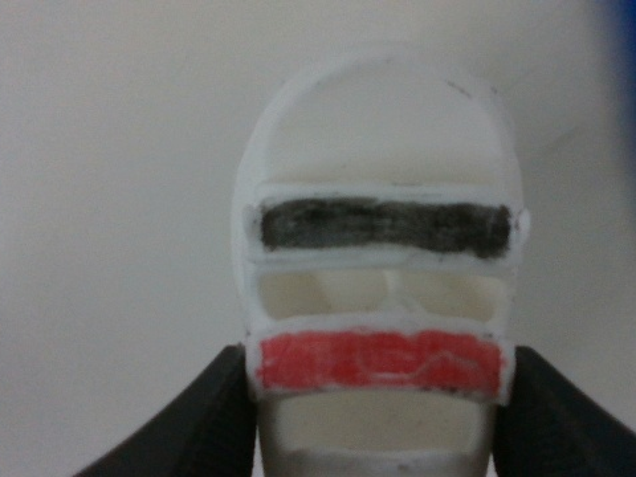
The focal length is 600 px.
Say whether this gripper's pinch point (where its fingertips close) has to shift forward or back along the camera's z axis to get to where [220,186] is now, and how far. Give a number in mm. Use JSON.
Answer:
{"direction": "forward", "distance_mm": 62}

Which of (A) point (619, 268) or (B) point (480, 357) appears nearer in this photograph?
(B) point (480, 357)

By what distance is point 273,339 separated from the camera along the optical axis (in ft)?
0.32

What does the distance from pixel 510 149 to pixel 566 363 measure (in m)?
0.08

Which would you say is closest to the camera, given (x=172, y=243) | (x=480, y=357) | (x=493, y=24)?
(x=480, y=357)

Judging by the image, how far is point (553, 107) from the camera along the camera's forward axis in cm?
16.9

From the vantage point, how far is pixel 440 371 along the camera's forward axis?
0.09m

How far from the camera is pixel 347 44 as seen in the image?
168 millimetres

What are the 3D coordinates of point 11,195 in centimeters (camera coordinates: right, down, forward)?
(-9.1, -1.3, 18.1)

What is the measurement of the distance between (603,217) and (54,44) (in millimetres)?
166

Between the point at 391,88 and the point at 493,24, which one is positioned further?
the point at 493,24

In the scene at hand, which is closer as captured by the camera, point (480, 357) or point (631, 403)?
point (480, 357)

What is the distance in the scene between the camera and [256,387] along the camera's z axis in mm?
99

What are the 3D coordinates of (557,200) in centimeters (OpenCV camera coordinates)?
(7.2, -1.1, 17.8)

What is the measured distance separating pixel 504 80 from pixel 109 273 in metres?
0.13

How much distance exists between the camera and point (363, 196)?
9.5cm

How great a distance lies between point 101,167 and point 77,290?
41mm

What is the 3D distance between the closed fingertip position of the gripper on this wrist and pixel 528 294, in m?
0.09

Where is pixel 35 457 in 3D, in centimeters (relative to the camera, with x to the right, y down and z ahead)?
(-9.8, 7.6, 21.0)

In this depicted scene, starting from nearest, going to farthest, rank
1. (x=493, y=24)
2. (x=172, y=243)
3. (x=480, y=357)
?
(x=480, y=357) < (x=493, y=24) < (x=172, y=243)

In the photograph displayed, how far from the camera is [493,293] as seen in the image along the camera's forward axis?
10.5 centimetres

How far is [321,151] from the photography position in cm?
9.8

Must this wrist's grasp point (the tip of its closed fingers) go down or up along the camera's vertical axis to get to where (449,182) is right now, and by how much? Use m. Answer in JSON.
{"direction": "up", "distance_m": 0.042}

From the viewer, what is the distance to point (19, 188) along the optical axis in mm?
180

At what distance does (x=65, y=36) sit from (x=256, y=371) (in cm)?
11.8

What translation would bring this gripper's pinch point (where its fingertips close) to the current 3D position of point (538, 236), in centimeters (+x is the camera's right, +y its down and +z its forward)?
(5.8, -3.3, 6.4)

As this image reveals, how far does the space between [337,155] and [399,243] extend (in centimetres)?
1.8
